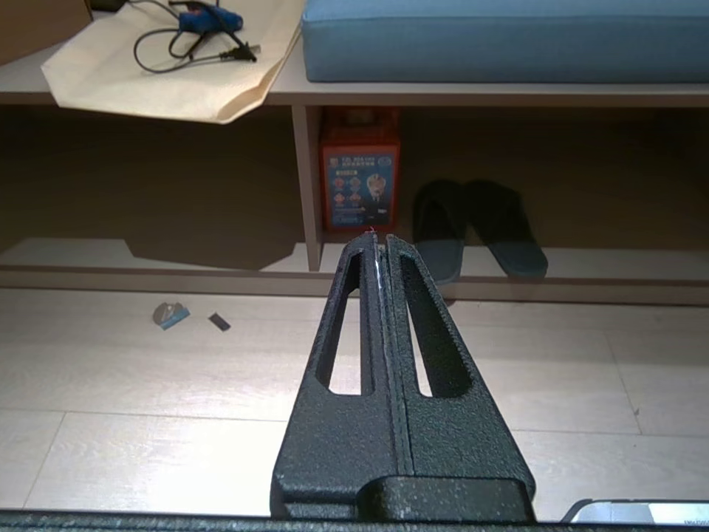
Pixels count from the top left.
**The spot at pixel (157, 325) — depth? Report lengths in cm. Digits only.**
88.5

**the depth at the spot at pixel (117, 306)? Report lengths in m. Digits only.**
0.915

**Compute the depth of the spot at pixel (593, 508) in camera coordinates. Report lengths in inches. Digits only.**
17.9

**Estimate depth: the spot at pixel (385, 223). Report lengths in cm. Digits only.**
92.4

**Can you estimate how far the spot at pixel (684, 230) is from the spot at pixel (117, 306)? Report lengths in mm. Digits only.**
1109

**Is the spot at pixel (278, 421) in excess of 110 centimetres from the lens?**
No.

